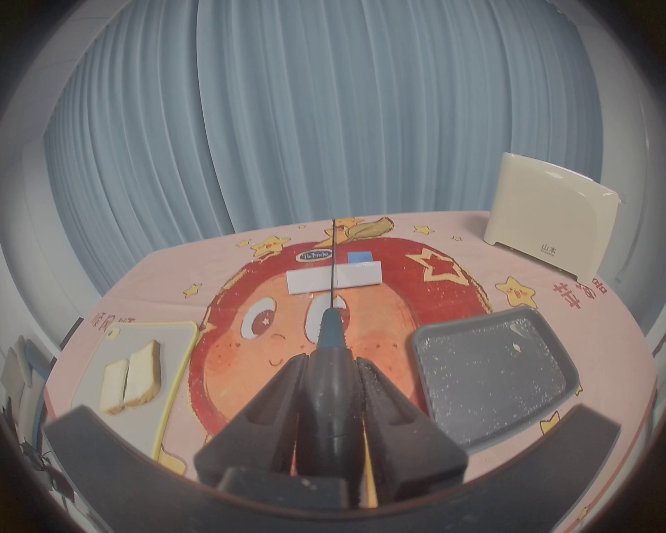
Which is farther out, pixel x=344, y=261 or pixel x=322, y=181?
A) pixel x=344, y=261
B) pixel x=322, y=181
B
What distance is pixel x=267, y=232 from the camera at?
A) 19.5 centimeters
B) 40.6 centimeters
B
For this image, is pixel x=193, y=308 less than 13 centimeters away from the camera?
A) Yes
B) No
B
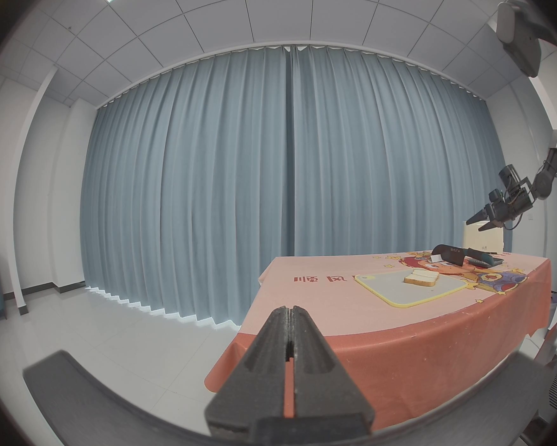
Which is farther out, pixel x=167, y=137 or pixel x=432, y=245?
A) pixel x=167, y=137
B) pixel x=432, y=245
A
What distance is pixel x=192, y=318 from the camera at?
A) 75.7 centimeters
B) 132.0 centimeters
B
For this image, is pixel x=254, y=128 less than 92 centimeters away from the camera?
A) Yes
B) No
B
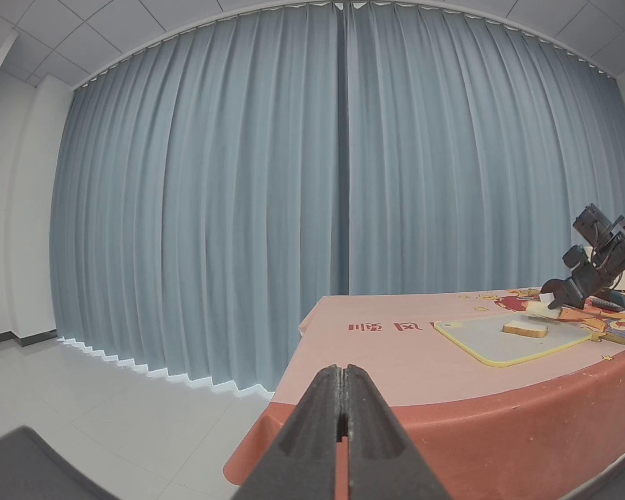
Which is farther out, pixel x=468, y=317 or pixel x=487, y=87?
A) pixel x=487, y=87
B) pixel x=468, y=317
A
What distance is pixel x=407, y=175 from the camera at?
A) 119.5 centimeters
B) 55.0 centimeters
A
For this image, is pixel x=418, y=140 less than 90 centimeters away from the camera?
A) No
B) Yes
A
